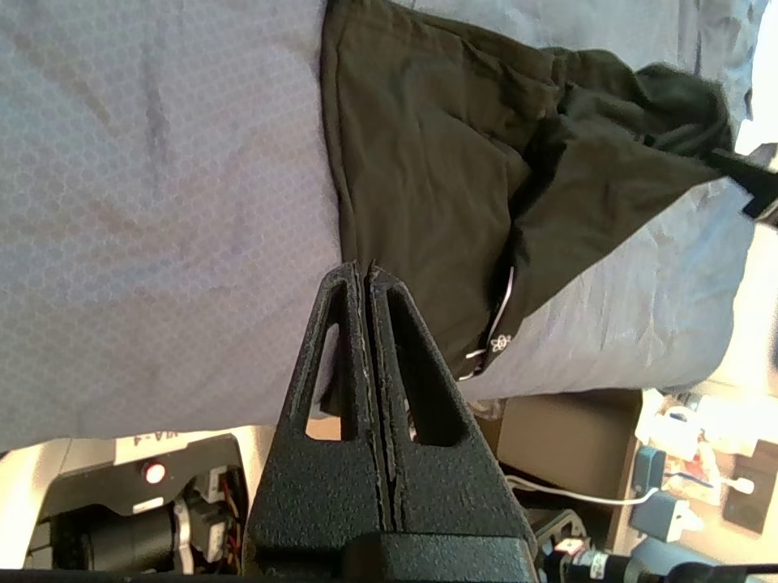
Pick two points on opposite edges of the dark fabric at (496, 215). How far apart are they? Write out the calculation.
Actual size ~ 28.2 cm
Edge pixels: (459, 375), (535, 50)
Size in the image = sqrt((535 - 459)**2 + (375 - 50)**2) = 334 px
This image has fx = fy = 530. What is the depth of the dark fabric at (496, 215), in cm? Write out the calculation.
Depth = focal length * actual size / size in the image = 530 * 28.2 / 334 = 44.7 cm
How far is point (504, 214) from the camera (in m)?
0.459
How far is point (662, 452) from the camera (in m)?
1.234
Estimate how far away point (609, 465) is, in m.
1.294
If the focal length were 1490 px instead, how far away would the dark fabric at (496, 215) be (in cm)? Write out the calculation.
Depth = focal length * actual size / size in the image = 1490 * 28.2 / 334 = 125.8 cm
